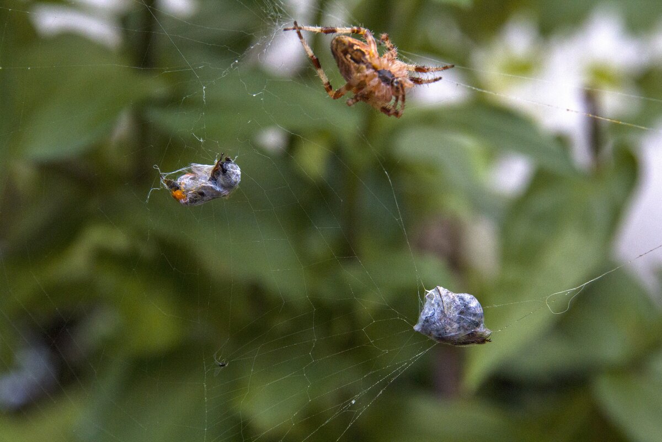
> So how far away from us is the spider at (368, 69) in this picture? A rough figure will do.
Depth: 18 centimeters.
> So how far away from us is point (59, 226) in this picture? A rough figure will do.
Depth: 19 centimeters.
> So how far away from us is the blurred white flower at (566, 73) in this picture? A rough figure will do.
Depth: 28 centimeters.
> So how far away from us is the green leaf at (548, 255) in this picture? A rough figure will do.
Depth: 19 centimeters.
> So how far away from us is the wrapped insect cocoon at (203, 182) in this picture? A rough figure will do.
Depth: 15 centimeters.
